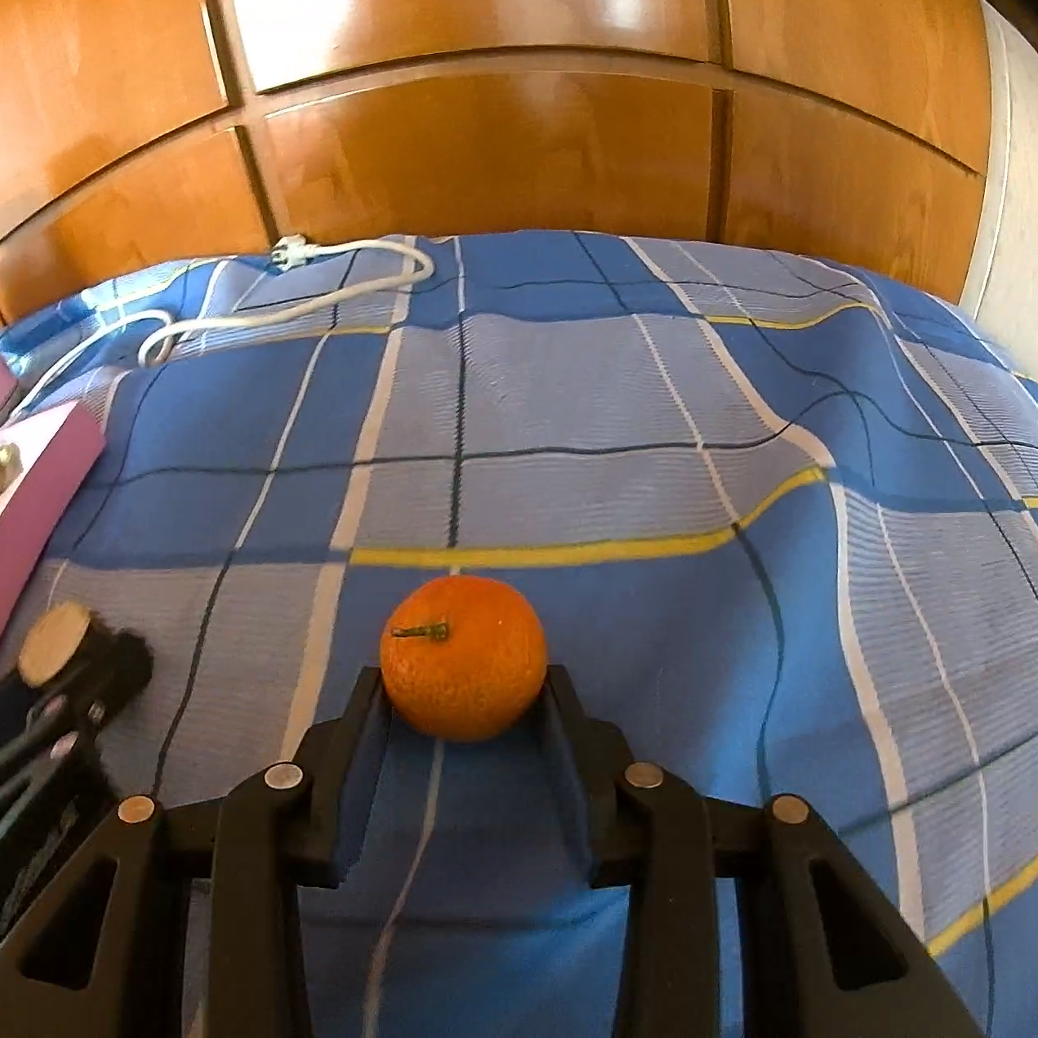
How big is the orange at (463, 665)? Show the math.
Real size ≈ 3.9 cm
Endpoints: (463, 575), (463, 741)
Size in the image = 741 - 575 = 166 px
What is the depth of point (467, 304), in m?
0.26
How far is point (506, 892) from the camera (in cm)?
9.3
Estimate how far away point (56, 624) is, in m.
0.13
